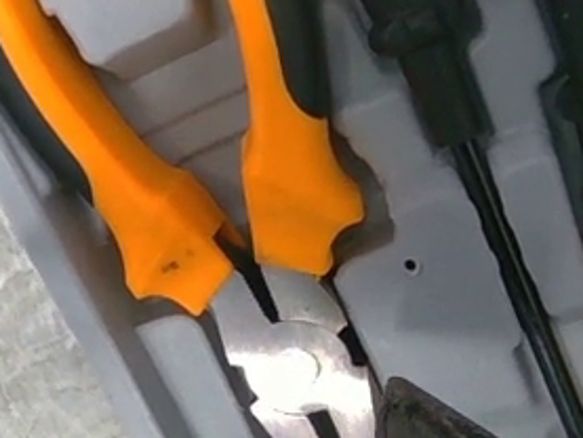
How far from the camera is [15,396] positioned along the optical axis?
20.8cm

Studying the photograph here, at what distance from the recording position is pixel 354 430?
17.5 cm

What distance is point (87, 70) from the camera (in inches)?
6.60

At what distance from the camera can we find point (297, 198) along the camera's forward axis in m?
0.157

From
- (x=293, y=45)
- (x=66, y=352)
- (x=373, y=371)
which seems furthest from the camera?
(x=66, y=352)

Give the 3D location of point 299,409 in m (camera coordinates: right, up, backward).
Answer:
(0.001, -0.037, -0.174)

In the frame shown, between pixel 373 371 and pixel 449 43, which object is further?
pixel 373 371

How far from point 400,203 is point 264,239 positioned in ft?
0.081

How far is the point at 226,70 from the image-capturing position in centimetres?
17.1

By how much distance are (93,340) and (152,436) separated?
0.024 meters

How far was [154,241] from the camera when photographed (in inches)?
6.40

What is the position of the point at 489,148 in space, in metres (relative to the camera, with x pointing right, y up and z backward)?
(0.033, 0.012, -0.160)

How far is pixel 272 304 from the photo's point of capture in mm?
168

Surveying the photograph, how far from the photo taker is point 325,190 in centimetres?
15.8

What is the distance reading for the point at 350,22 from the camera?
0.524ft

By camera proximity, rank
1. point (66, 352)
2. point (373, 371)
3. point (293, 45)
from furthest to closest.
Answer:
point (66, 352)
point (373, 371)
point (293, 45)

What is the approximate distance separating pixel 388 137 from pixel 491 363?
0.045 m

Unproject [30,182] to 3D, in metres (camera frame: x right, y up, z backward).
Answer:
(-0.048, 0.007, -0.164)

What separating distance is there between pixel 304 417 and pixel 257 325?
21 millimetres

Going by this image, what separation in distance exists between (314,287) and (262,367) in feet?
0.064

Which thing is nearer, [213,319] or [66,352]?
[213,319]

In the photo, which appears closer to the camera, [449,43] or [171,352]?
[449,43]

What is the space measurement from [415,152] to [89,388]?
0.308 ft
